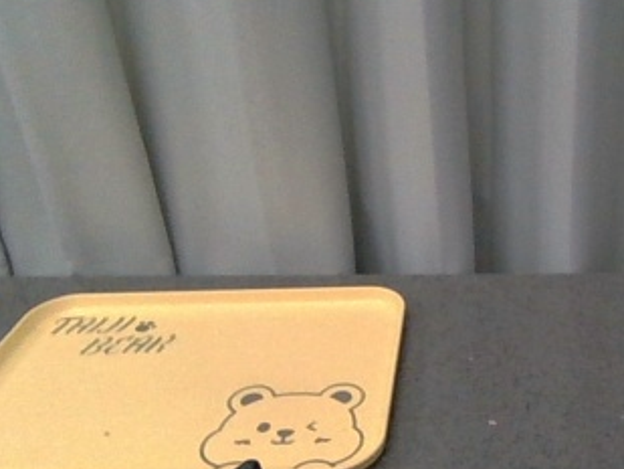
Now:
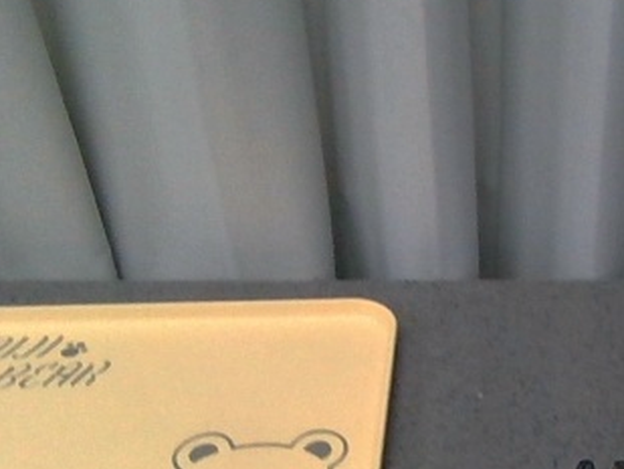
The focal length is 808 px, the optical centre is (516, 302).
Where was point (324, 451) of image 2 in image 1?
[345, 398]
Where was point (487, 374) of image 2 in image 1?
[478, 344]
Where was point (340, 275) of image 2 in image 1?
[359, 271]
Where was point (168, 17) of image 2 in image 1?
[226, 60]
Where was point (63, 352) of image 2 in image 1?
[137, 328]
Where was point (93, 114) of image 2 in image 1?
[162, 137]
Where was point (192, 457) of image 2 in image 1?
[243, 402]
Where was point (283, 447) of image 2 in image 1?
[314, 395]
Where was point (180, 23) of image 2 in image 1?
[235, 64]
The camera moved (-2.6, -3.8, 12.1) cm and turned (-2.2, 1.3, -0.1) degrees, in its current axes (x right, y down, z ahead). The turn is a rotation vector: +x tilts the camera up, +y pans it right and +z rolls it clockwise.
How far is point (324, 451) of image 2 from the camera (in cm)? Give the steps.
Match in image 1: (345, 398)
Lens distortion: small
Corrected for the turn = (345, 398) rotated by (2.2, -1.3, 0.1) degrees = (326, 367)
Shift in y = 367 − 451 = -84 px
Pixels from centre = 367 − 302 = 65 px
Depth = (focal length × move down − pixels from centre × move ahead) ÷ shift = (808 × (-3.8) − 65 × 12.1) ÷ (-84) = (-3070.4 − 786.5) ÷ (-84) = -3856.9 ÷ (-84) = 45.9 cm
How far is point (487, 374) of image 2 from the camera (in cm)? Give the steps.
Match in image 1: (478, 344)
Lens distortion: small
Corrected for the turn = (478, 344) rotated by (2.2, -1.3, 0.1) degrees = (460, 313)
Shift in y = 313 − 374 = -61 px
Pixels from centre = 313 − 302 = 11 px
Depth = (focal length × move down − pixels from centre × move ahead) ÷ shift = (808 × (-3.8) − 11 × 12.1) ÷ (-61) = (-3070.4 − 133.1) ÷ (-61) = -3203.5 ÷ (-61) = 52.5 cm
